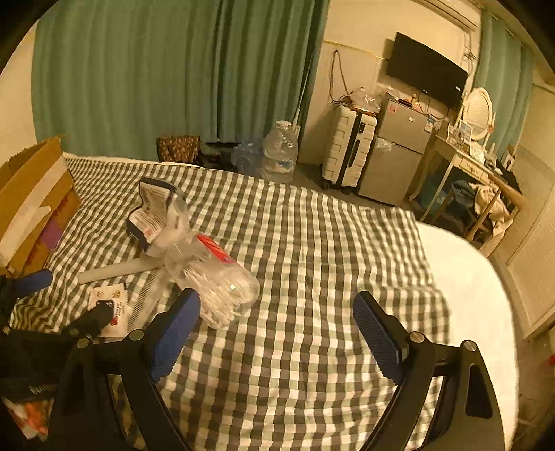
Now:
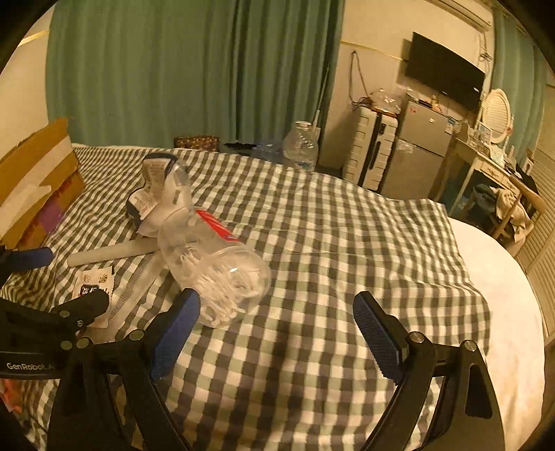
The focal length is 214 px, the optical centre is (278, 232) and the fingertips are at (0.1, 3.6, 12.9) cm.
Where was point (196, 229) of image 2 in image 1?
[195, 249]
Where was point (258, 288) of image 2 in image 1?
[250, 295]
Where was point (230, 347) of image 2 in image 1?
[231, 343]
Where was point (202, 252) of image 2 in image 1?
[203, 269]
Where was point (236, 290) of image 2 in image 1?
[233, 298]
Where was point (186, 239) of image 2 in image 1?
[187, 257]
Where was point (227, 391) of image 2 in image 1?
[231, 378]
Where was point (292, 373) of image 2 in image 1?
[280, 360]
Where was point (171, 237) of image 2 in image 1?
[174, 254]
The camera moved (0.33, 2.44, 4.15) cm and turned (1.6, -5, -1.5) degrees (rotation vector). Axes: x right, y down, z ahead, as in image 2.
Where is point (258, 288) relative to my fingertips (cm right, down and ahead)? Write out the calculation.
Same point in image 1: (250, 295)
Lens distortion: too large to triangulate
Depth by eye: about 15.0 cm
Right of the camera = (x - centre x) * depth / focal length = (258 - 278) * 15.0 / 214 = -1.4 cm
Down from the camera = (y - centre y) * depth / focal length = (288 - 232) * 15.0 / 214 = 3.9 cm
Offset = (right, down, depth) - fingertips = (-1.4, 3.9, 15.0) - (0.1, 3.6, 12.9) = (-1.5, 0.3, 2.1) cm
Is that point where the fingertips would close? no
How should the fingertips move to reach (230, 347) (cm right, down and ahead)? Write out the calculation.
Same point in image 1: (231, 343)
Lens distortion: too large to triangulate
Depth by eye: about 13.2 cm
Right of the camera: about -3.4 cm
Down from the camera: about 8.1 cm
Offset = (right, down, depth) - fingertips = (-3.4, 8.1, 13.2) - (0.1, 3.6, 12.9) = (-3.5, 4.5, 0.3) cm
Is that point where the fingertips would close? no
